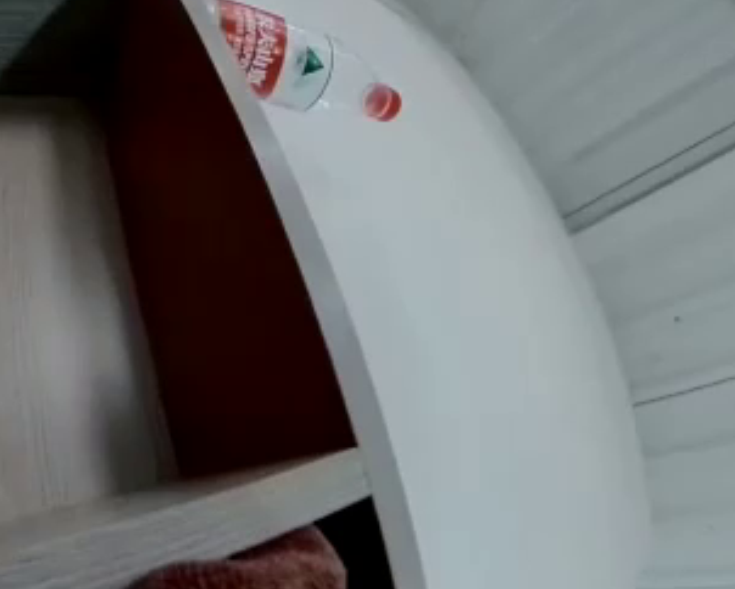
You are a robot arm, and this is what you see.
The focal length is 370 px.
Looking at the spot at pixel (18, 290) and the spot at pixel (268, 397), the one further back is the spot at pixel (18, 290).
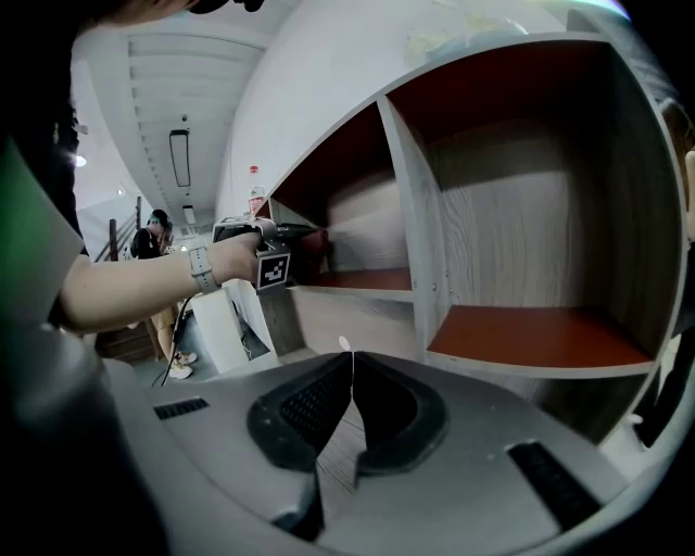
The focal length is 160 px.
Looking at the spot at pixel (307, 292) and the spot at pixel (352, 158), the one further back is the spot at pixel (307, 292).
